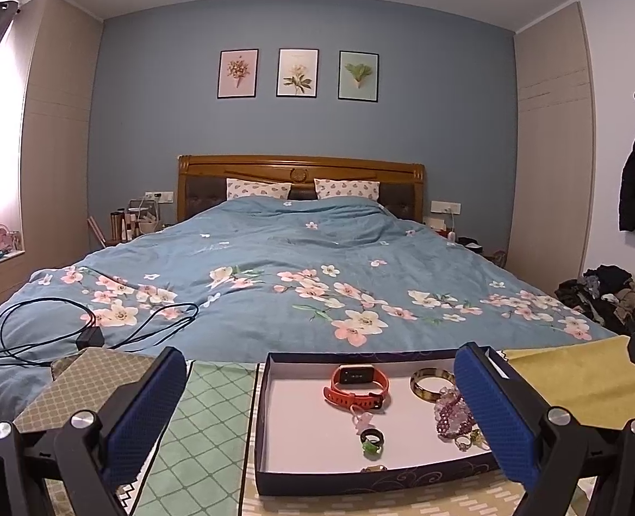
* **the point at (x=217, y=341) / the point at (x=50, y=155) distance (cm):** 233.3
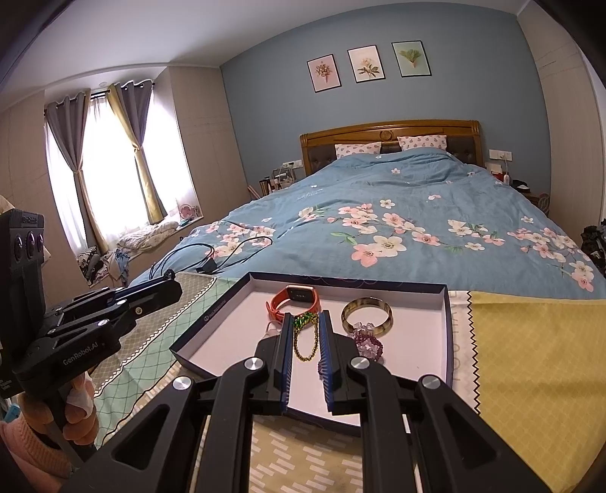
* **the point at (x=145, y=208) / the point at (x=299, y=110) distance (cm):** 198.7
